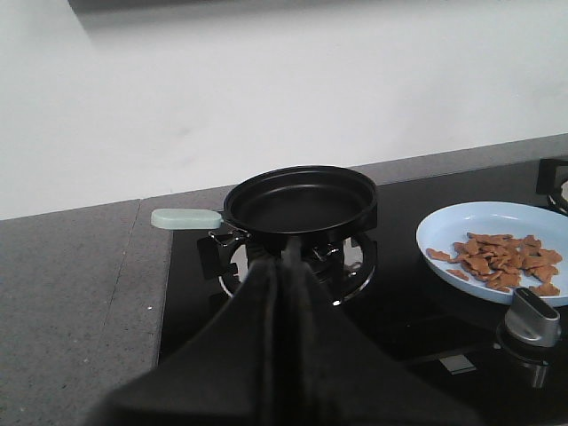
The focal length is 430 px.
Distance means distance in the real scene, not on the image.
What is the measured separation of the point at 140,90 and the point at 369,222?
1.306ft

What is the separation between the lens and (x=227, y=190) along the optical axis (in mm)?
722

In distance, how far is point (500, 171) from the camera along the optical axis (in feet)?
2.269

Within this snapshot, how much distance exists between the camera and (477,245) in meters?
0.484

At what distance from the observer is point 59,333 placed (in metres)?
0.441

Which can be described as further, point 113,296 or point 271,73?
point 271,73

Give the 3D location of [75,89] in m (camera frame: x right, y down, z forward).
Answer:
(-0.301, -0.150, 0.633)

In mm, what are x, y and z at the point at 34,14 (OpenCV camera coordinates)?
(-333, -237, 582)

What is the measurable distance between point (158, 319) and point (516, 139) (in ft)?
2.298

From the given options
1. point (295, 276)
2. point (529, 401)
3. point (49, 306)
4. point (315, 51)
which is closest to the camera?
point (295, 276)

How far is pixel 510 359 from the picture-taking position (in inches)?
13.95

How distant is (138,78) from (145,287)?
0.317 metres

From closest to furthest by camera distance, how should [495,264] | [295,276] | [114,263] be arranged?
[295,276]
[495,264]
[114,263]

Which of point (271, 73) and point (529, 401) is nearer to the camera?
point (529, 401)

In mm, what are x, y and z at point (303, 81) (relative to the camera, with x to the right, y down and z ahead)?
(30, -177, 686)

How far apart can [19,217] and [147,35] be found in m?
0.356

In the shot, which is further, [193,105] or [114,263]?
[193,105]

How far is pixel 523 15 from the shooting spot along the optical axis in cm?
70.5

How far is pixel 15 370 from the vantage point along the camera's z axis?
400 mm

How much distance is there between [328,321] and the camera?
0.278 ft

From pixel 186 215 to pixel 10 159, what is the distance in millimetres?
421

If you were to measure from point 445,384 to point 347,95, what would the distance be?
1.579 feet

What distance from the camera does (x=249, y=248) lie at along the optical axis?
0.471 m
